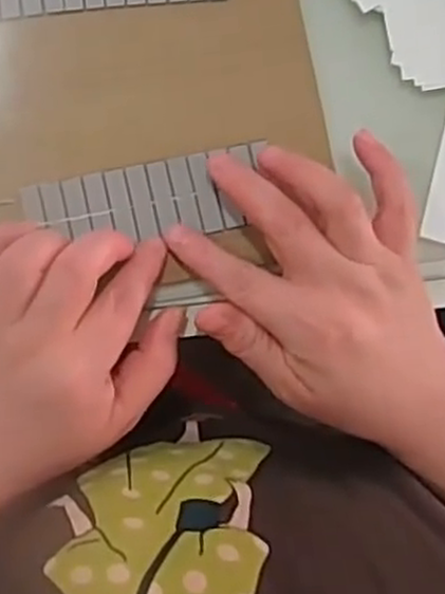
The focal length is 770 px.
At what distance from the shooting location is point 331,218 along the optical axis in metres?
0.357

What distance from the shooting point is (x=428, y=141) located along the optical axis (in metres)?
0.405

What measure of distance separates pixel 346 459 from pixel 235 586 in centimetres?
11.9

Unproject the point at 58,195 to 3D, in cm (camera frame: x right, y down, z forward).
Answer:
(-8.0, -5.0, 36.2)

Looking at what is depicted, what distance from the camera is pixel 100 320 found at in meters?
0.335

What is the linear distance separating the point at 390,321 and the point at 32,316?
0.160m

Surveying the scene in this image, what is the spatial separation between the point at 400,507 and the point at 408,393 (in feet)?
0.156

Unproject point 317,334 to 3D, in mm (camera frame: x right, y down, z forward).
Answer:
(39, 15, 352)

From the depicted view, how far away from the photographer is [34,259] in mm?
317

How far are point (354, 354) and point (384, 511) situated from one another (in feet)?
0.209

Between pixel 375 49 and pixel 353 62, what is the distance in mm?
14

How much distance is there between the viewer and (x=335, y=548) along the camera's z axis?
0.320 meters

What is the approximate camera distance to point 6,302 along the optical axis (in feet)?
1.041

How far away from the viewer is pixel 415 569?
1.025ft

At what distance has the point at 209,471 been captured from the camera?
0.367 metres

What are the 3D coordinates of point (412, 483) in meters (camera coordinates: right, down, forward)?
(0.081, 0.080, 0.373)

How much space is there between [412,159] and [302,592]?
0.708 ft

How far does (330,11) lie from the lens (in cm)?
39.3
